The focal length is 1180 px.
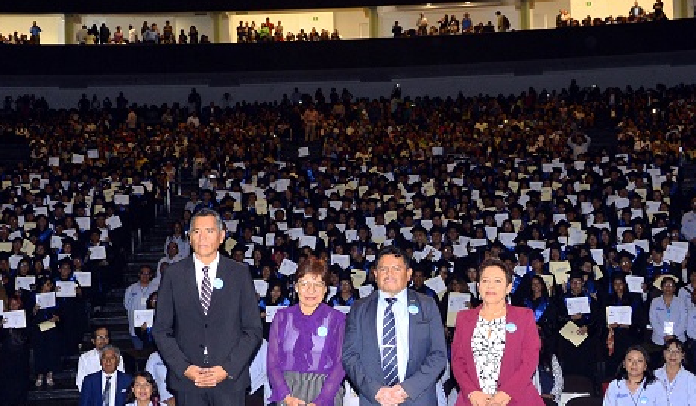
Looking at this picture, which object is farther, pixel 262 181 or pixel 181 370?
pixel 262 181

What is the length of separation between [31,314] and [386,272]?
32.9ft

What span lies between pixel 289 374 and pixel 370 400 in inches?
21.9

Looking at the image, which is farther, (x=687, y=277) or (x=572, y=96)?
(x=572, y=96)

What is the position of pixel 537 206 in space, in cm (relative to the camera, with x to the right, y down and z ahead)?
(311, 5, 1944)

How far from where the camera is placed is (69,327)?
1680 cm

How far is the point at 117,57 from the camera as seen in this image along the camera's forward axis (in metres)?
37.3

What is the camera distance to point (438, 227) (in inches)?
717

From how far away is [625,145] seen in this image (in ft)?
87.3

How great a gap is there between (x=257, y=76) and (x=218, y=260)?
104 ft

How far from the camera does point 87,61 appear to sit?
37059 millimetres

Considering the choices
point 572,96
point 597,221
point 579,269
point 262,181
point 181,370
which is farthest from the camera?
point 572,96

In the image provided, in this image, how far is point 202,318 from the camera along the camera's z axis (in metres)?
7.19

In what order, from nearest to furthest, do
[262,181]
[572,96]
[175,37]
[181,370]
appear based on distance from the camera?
1. [181,370]
2. [262,181]
3. [572,96]
4. [175,37]

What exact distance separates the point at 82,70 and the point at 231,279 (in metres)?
31.1

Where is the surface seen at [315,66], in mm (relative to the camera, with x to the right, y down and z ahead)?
(-1033, -4309, 37336)

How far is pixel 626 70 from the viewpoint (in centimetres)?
3802

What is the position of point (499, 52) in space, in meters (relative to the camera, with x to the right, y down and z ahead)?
(4.62, -4.60, 36.32)

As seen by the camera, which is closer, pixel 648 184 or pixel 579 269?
pixel 579 269

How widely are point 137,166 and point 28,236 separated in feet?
23.8

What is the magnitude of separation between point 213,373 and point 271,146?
848 inches

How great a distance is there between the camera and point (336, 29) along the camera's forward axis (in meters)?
42.3

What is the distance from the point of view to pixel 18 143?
3133cm
